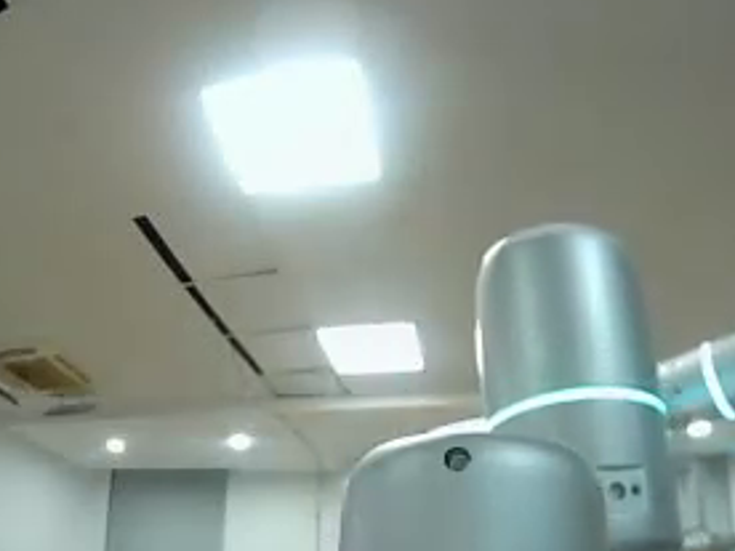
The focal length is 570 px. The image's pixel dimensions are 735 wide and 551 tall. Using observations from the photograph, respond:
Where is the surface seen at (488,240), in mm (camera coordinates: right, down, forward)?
(566, -173, 2651)

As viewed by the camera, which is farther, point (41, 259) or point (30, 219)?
point (41, 259)

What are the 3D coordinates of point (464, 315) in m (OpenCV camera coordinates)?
(0.557, 0.228, 3.212)

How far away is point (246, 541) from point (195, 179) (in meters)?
3.731

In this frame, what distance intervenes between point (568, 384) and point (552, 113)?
6.455ft

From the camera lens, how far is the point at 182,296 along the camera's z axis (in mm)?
3113

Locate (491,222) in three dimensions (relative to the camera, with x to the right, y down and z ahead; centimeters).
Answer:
(55.5, -25.4, 255.4)

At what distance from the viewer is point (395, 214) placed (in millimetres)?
2551

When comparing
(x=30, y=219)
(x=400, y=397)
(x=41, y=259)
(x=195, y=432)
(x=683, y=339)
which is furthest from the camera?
(x=195, y=432)

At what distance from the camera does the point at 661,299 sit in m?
2.896

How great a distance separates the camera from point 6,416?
4.440m

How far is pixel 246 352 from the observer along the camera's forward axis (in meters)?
3.673

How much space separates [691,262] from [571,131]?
3.666 feet

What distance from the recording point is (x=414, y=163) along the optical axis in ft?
7.533

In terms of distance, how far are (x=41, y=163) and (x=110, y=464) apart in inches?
164.52

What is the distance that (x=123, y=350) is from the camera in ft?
11.928

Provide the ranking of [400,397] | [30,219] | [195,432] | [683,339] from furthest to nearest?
[195,432], [400,397], [683,339], [30,219]

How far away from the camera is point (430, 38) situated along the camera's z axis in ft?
5.931

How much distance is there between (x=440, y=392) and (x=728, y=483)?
8.780 feet

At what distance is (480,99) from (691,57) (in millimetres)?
777

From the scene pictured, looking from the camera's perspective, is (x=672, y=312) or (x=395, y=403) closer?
(x=672, y=312)

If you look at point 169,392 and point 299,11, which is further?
point 169,392

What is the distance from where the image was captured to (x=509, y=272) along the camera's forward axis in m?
0.306
